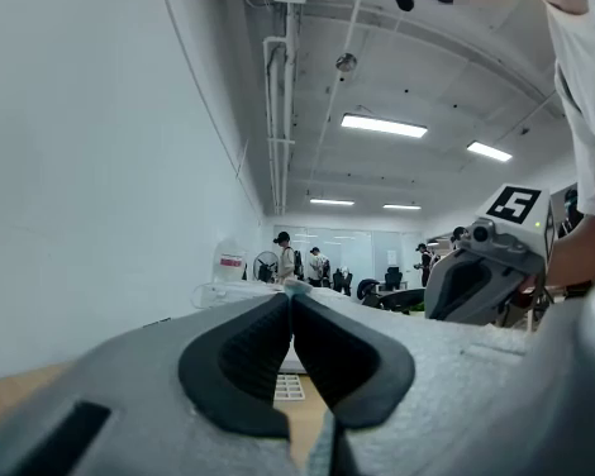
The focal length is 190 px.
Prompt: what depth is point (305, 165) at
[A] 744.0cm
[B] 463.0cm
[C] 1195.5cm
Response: B

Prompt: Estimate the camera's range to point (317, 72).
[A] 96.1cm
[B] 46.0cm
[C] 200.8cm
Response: C

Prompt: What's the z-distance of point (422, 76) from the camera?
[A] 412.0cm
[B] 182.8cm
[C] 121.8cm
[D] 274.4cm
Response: B

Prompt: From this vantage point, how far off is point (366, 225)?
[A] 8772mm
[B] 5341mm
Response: B

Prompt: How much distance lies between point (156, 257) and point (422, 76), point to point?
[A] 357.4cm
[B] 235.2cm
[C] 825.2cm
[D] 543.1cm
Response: A

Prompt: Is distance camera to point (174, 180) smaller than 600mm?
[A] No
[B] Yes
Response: A

